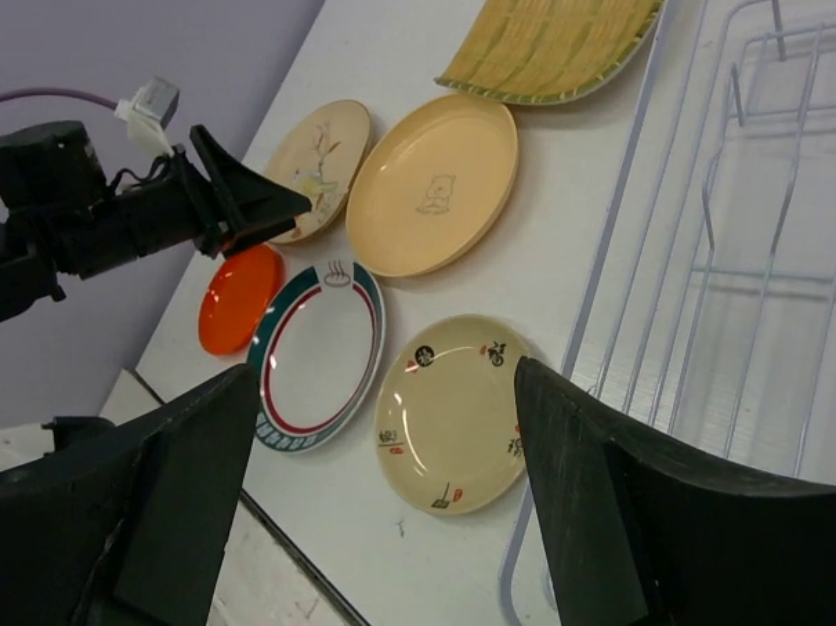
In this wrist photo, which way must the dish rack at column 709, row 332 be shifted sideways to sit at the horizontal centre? Left.
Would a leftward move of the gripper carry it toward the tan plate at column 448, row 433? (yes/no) No.
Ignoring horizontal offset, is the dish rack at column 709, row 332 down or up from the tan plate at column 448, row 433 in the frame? Up.
